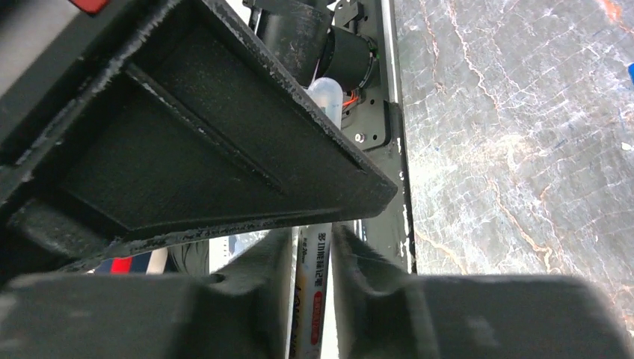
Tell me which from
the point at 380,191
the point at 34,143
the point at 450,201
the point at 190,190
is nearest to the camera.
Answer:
the point at 34,143

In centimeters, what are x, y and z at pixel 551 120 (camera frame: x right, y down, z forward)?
(16.6, -4.2, 22.5)

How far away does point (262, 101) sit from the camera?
3.41 inches

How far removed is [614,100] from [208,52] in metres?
0.24

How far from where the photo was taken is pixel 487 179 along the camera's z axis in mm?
259

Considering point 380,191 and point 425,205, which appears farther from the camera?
point 425,205

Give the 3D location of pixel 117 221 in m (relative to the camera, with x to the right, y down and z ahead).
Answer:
(-0.050, 0.010, 0.081)

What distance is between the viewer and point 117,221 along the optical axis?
81 mm

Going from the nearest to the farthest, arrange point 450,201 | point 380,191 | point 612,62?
1. point 380,191
2. point 612,62
3. point 450,201

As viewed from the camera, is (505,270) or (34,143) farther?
(505,270)

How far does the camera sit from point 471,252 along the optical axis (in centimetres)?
26.7

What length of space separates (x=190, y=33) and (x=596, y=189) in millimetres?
248

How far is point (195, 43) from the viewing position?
75 millimetres

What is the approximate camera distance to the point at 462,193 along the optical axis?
0.28 metres

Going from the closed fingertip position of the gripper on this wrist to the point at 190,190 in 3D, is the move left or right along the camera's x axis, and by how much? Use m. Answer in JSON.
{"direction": "left", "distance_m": 0.032}

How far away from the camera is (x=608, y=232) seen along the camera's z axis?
0.650 feet

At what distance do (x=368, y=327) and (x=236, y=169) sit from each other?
5.6 cm

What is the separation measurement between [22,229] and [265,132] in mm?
59

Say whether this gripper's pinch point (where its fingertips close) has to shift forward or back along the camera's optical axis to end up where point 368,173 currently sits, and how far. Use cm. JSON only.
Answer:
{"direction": "back", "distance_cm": 4.3}

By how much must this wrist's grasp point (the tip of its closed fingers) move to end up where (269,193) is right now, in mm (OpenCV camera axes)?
(-12, -13, -53)

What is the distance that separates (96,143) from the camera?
74 mm

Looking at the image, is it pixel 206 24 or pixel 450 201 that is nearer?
pixel 206 24

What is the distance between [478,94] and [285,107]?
0.24m

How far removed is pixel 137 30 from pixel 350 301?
69mm

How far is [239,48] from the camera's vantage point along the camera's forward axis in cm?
7.7

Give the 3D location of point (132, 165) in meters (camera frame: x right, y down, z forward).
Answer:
(-0.045, -0.004, 0.079)

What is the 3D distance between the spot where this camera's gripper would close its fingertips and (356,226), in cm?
23.0
